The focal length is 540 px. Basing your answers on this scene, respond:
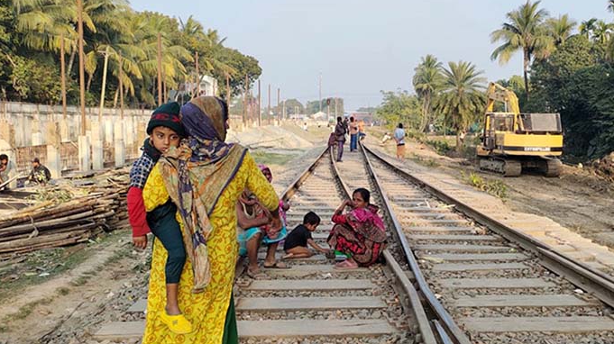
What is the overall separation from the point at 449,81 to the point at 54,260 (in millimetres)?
43402

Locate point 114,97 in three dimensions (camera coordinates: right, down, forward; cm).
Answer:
(-1681, -651, 4728)

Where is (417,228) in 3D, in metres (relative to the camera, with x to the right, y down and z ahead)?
(1.61, 0.82, 7.84)

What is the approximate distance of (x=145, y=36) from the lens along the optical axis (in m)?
51.2

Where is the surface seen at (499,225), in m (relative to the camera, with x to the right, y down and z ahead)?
(2.66, 0.74, 7.42)

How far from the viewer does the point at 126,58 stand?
42.0 meters

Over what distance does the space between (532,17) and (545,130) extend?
31.3 metres

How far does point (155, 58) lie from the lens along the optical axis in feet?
158

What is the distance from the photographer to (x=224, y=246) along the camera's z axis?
2.65 meters

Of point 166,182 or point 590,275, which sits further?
point 590,275

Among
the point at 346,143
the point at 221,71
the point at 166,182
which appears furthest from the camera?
the point at 221,71

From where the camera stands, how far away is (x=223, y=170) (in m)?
2.62

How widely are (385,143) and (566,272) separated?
112 feet

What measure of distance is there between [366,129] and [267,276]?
72.3 metres

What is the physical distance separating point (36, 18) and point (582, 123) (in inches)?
1263

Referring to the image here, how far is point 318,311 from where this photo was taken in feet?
14.6

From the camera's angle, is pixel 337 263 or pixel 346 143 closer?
pixel 337 263

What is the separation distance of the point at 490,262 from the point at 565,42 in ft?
119

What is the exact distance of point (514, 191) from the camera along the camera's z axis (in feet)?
49.5

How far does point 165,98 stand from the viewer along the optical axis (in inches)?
1848

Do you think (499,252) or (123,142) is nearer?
(499,252)

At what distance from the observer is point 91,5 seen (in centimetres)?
3849

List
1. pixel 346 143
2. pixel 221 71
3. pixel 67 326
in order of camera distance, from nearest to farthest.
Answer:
pixel 67 326 → pixel 346 143 → pixel 221 71
